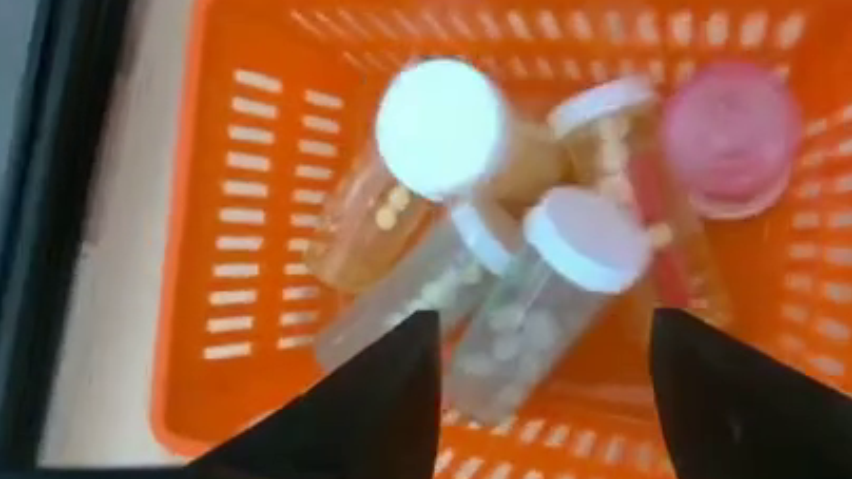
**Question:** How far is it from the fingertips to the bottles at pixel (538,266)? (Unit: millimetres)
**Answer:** 30 mm

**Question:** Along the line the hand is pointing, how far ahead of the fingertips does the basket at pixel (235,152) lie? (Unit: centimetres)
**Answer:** 6.5 cm

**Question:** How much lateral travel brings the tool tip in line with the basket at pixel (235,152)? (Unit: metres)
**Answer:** left: 0.072 m

